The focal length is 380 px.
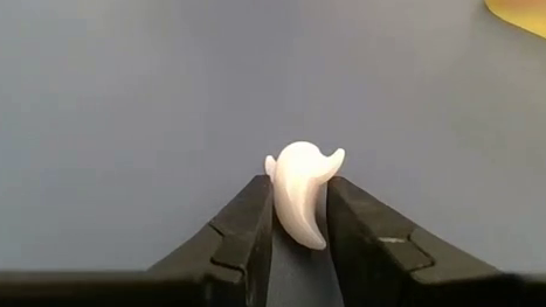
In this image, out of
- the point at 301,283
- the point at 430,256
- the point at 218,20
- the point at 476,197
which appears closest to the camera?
the point at 430,256

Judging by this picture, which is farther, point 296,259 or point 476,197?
point 476,197

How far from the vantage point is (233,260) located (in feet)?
0.205

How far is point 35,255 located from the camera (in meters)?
0.092

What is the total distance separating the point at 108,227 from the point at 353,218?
0.204 ft

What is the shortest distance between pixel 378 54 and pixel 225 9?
7.2 cm

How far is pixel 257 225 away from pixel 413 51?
0.131 metres

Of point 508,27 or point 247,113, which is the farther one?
point 508,27

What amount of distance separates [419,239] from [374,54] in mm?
113

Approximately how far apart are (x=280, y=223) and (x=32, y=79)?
98mm

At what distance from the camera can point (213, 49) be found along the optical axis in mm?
152

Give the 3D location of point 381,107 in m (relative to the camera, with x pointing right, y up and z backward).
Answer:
(0.041, 0.017, -0.144)

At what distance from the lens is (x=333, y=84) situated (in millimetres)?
148

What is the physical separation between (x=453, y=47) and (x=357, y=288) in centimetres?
13.8

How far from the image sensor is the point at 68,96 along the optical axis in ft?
0.411

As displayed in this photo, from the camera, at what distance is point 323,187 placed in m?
0.116

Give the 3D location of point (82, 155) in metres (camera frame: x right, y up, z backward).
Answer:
(-0.056, -0.001, -0.112)

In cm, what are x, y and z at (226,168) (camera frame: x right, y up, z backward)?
(-1.4, -0.5, -11.6)

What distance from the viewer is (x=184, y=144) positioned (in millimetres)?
120

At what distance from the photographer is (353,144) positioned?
0.130 meters

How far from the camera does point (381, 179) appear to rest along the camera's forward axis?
4.81 inches

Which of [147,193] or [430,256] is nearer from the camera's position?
[430,256]

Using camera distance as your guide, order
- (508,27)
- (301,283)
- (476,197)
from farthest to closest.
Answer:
(508,27) > (476,197) > (301,283)
